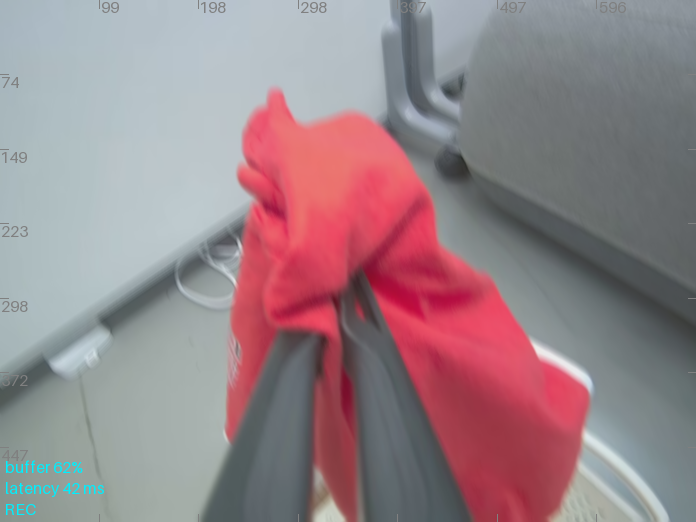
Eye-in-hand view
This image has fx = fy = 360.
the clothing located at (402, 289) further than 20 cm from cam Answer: No
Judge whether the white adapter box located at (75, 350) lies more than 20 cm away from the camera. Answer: Yes
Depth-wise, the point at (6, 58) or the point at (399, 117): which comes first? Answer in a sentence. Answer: The nearer to the camera, of the point at (6, 58) and the point at (399, 117), is the point at (6, 58).
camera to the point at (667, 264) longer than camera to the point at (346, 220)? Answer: Yes
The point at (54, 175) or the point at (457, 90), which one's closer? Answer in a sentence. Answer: Depth-wise, of the point at (457, 90) and the point at (54, 175), the nearer is the point at (54, 175).
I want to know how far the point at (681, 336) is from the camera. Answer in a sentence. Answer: The point at (681, 336) sits 43.8 cm from the camera.
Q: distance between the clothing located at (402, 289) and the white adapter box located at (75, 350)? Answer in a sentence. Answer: Taking depth into account, the clothing located at (402, 289) and the white adapter box located at (75, 350) are 65.0 cm apart.
